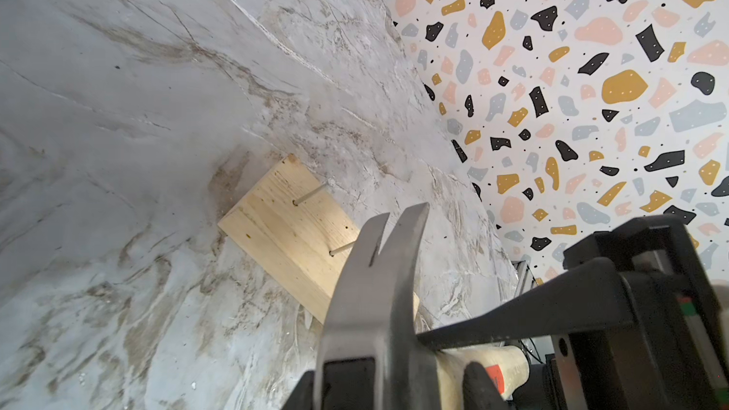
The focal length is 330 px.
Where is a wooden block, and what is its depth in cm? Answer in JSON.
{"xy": [269, 227], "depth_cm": 24.8}
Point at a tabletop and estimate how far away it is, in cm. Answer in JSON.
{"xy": [99, 162], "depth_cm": 21.5}
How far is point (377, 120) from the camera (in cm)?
48.3
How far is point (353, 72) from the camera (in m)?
0.48
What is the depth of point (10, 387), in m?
0.16
